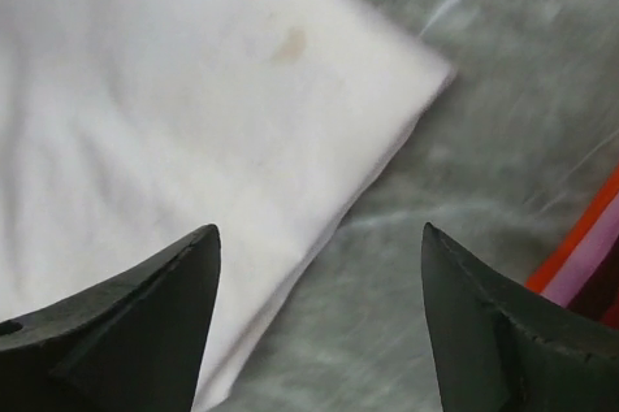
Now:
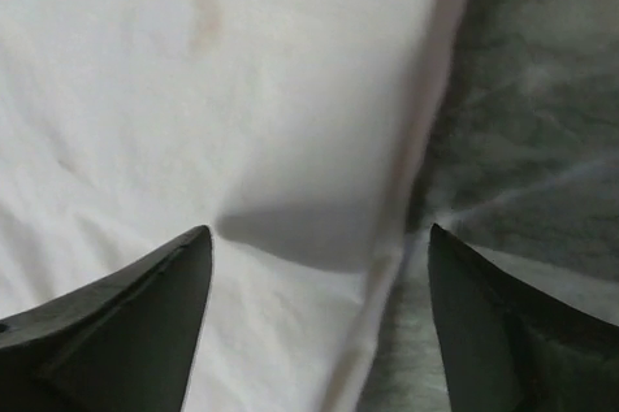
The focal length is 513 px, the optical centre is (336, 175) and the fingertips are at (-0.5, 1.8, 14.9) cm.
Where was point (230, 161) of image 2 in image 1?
[261, 136]
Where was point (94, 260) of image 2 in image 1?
[87, 184]
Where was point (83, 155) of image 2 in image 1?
[136, 94]
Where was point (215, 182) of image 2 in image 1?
[242, 147]
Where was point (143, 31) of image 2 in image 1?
[241, 34]
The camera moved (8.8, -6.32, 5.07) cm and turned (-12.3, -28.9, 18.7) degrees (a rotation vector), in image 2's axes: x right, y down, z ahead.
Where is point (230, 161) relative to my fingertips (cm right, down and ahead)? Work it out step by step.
Match in image 1: (261, 136)
Lens distortion: small
With the camera's turn undone = (261, 136) rotated by (12.3, 28.9, -18.7) degrees = (497, 0)
Parallax in x = 497 - 230 = 267 px
Pixels from centre = 497 - 336 = 161 px
Depth = (focal length × move right - pixels from centre × move ahead) / parallax = (513 × 8.8 - 161 × 5.07) / 267 = (4514.4 - 816.27) / 267 = 3698.13 / 267 = 13.9 cm
Right of the camera = (x - centre x) × depth / focal length = (230 - 336) × 13.9 / 513 = -2.9 cm
Down from the camera = (y - centre y) × depth / focal length = (161 - 175) × 13.9 / 513 = -0.4 cm
Offset = (right, down, depth) - fingertips = (-2.9, -0.4, 13.9) - (-0.5, 1.8, 14.9) = (-2.4, -2.2, -1.0) cm
Is that point where the fingertips would close? no
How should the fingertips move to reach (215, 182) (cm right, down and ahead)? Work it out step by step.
Match in image 1: (242, 147)
Lens distortion: small
With the camera's turn undone = (242, 147) rotated by (12.3, 28.9, -18.7) degrees = (481, 20)
Parallax in x = 481 - 215 = 266 px
Pixels from centre = 481 - 336 = 145 px
Depth = (focal length × move right - pixels from centre × move ahead) / parallax = (513 × 8.8 - 145 × 5.07) / 266 = (4514.4 - 735.15) / 266 = 3779.25 / 266 = 14.2 cm
Right of the camera = (x - centre x) × depth / focal length = (215 - 336) × 14.2 / 513 = -3.3 cm
Down from the camera = (y - centre y) × depth / focal length = (182 - 175) × 14.2 / 513 = 0.2 cm
Offset = (right, down, depth) - fingertips = (-3.3, 0.2, 14.2) - (-0.5, 1.8, 14.9) = (-2.8, -1.6, -0.7) cm
Is that point where the fingertips would close? maybe
